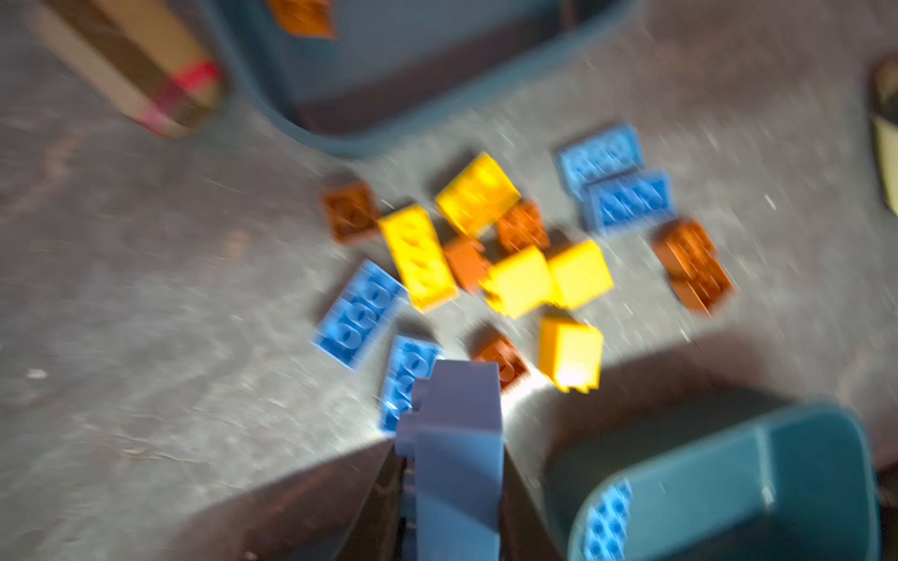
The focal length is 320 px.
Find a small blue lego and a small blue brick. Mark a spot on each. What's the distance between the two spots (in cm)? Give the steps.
Small blue lego: pixel (631, 201), depth ≈ 24.4 cm
Small blue brick: pixel (366, 306), depth ≈ 21.6 cm
Offset in the image plane ≈ 21.1 cm
Depth offset = 24.4 − 21.6 = 2.8 cm
Distance = √(offset in the image plane² + depth offset²) = √(21.1² + 2.8²) = 21.3 cm
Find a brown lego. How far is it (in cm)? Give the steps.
Location: (519, 226)
Edge pixels: (497, 233), (542, 222)
Apparent span = √((542 − 497)² + (233 − 222)²) = 46 px
Physical span ≈ 3.4 cm
Depth = focal length × physical span / apparent span = 320 × 3.4 / 46 = 23.7 cm
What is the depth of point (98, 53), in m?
0.169
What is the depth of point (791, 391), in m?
0.301
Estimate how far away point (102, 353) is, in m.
0.209
